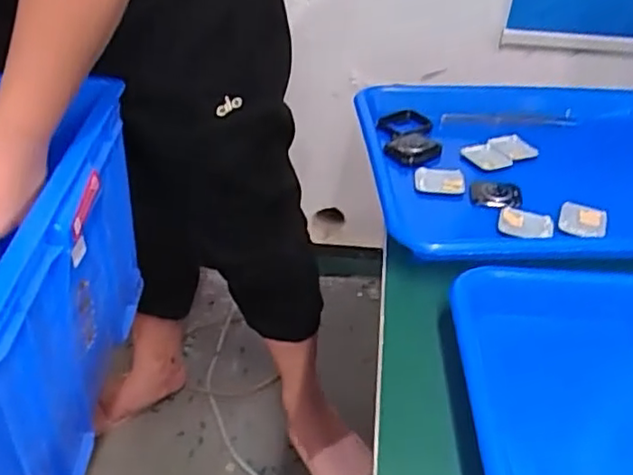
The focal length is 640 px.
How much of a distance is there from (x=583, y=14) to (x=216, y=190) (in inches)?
29.78

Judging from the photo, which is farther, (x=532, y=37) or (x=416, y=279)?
(x=532, y=37)

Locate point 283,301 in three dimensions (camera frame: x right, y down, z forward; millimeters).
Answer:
(-47, 93, 931)

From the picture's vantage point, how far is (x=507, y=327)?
15.41 inches

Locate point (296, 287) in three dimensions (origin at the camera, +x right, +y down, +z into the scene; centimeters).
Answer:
(-2.8, 7.1, 90.1)

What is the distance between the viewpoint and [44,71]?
54.6 cm

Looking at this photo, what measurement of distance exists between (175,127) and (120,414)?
0.615 m

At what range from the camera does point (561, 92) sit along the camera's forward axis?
594mm

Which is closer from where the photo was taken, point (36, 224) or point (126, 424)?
point (36, 224)

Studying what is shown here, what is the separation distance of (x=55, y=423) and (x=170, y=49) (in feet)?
1.261

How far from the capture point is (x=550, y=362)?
1.280ft

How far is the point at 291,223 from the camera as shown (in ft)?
2.670

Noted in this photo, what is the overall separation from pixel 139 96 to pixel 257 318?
0.392 meters

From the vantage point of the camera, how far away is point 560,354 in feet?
1.280

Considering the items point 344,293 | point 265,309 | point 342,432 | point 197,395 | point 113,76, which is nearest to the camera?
point 113,76

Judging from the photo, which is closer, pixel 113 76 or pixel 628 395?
pixel 628 395

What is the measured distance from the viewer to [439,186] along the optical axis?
1.631 feet

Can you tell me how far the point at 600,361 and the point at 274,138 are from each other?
1.751ft

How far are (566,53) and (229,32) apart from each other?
2.261ft

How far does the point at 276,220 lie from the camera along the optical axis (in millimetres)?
818

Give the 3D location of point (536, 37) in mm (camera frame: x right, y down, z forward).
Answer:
(369, -335, 1069)

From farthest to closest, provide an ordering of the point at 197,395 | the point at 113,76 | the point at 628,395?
the point at 197,395
the point at 113,76
the point at 628,395

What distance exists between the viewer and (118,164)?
75.5 centimetres
